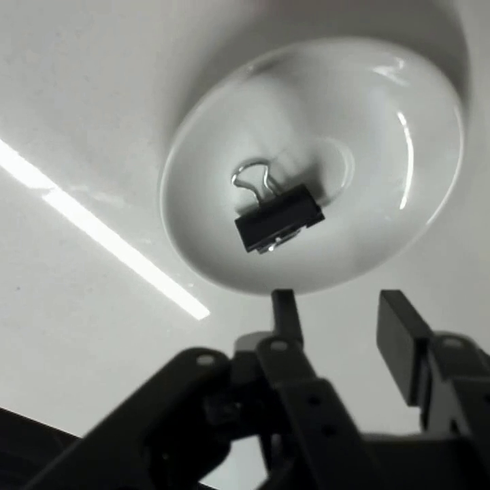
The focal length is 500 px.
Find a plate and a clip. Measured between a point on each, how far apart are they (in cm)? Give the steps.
Plate: pixel (380, 156), depth ≈ 19.8 cm
Clip: pixel (281, 219), depth ≈ 19.5 cm
Difference in the image plane ≈ 4.6 cm
Depth difference = 19.8 − 19.5 = 0.3 cm
Distance = √(difference in the image plane² + depth difference²) = √(4.6² + 0.3²) = 4.6 cm
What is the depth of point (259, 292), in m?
0.22
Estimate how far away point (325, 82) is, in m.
0.17
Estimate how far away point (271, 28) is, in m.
0.16
